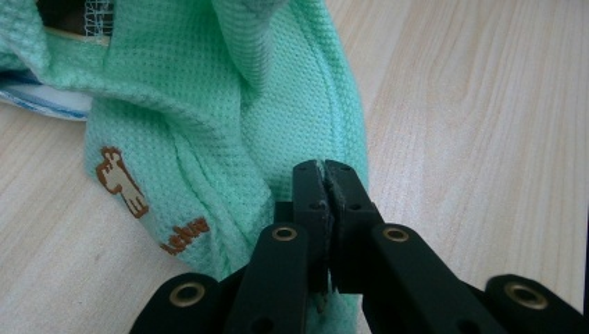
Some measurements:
What distance separates the spot at pixel (x=197, y=195) from the camera in m? Use a full sentence.
The camera sees the spot at pixel (x=197, y=195) at a depth of 0.090 meters.

Roughly how far is the spot at pixel (x=197, y=195) from the spot at pixel (x=113, y=59) in the actual scene in m? Use a full sentence.
The distance separating the spot at pixel (x=197, y=195) and the spot at pixel (x=113, y=59) is roughly 0.053 meters.

Between the spot at pixel (x=186, y=27) and the spot at pixel (x=425, y=106), what's the distance in m? Use a full sentence.
The Euclidean distance from the spot at pixel (x=186, y=27) to the spot at pixel (x=425, y=106) measures 0.105 meters.

Camera distance of the spot at pixel (x=113, y=59) in m? Use a full sentence.
From the look of it, the spot at pixel (x=113, y=59) is 0.097 meters from the camera.

What's the distance between the spot at pixel (x=321, y=144) and the spot at pixel (x=346, y=46) in m? Use a full sentence.
Going straight from the spot at pixel (x=321, y=144) to the spot at pixel (x=346, y=46) covers 0.063 meters.

What's the camera depth reading for the spot at pixel (x=368, y=145) in m? Use a full sentence.
The distance between the lens and the spot at pixel (x=368, y=145) is 0.123 meters.

